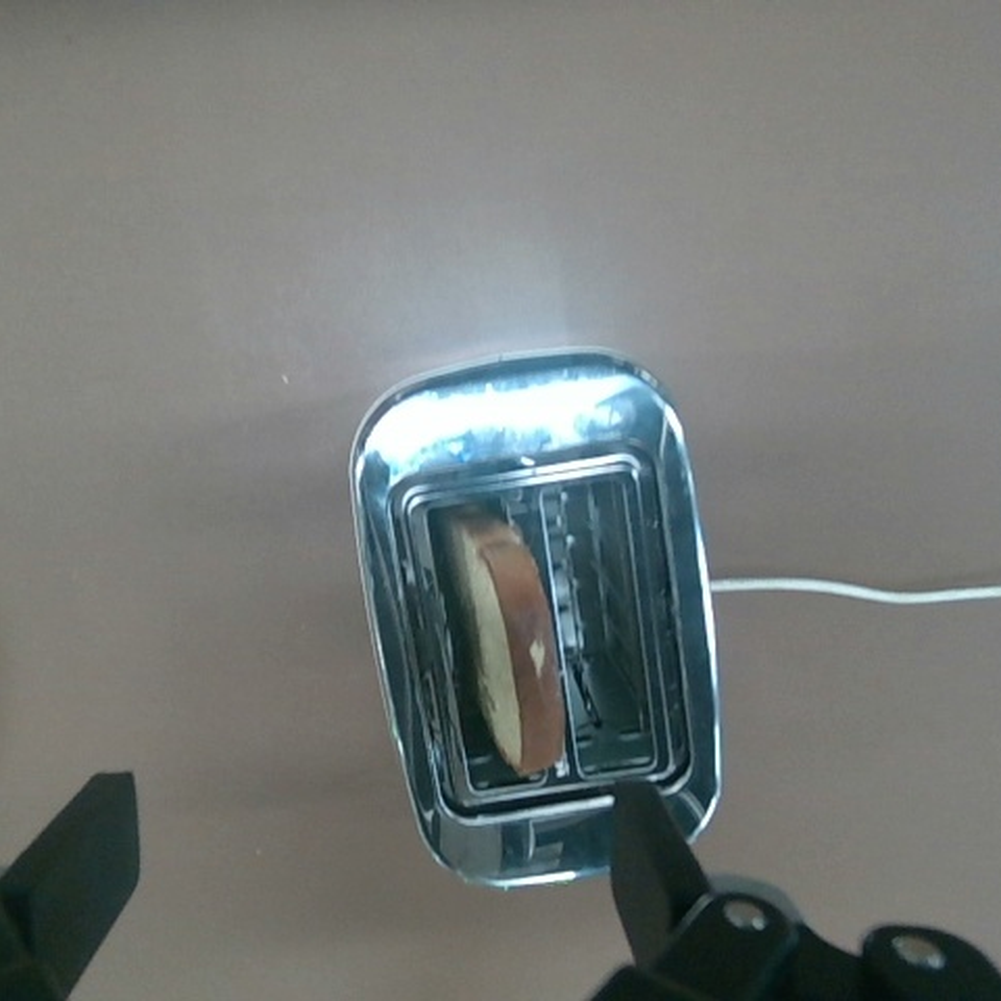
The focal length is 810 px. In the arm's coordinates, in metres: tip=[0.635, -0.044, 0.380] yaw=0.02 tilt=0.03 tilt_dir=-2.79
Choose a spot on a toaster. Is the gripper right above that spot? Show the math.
Toaster: pixel (516, 407)
Going straight down, the gripper lands at: (421, 578)
Offset right in the picture: about 0.043 m
Offset up in the picture: about 0.076 m
Picture right, in the arm's axes = (cos(yaw), sin(yaw)) = (cos(0.02), sin(0.02)) = (1.000, 0.020)
Picture up, in the arm's axes = (-sin(yaw), cos(yaw)) = (-0.020, 1.000)
Move = offset right * picture right + offset up * picture up = 0.043 * (1.000, 0.020) + 0.076 * (-0.020, 1.000) = (0.041, 0.077) m
Goal = tip + move = (0.635, -0.044) + (0.041, 0.077) = (0.676, 0.033) m
Length of the move = sqrt(0.041^2 + 0.077^2) = 0.087 m
Lined up (within 0.02 m)? 0.087 >= 0.02, so no
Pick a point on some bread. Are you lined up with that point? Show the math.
Bread: pixel (509, 637)
Going straight down, the gripper lands at: (421, 578)
Offset right in the picture: about 0.037 m
Offset up in the picture: about -0.013 m
Picture right, in the arm's axes = (cos(yaw), sin(yaw)) = (cos(0.02), sin(0.02)) = (1.000, 0.020)
Picture up, in the arm's axes = (-sin(yaw), cos(yaw)) = (-0.020, 1.000)
Move = offset right * picture right + offset up * picture up = 0.037 * (1.000, 0.020) + (-0.013) * (-0.020, 1.000) = (0.037, -0.012) m
Goal = tip + move = (0.635, -0.044) + (0.037, -0.012) = (0.672, -0.056) m
Length of the move = sqrt(0.037^2 + (-0.012)^2) = 0.039 m
Lined up (within 0.02 m)? 0.039 >= 0.02, so no
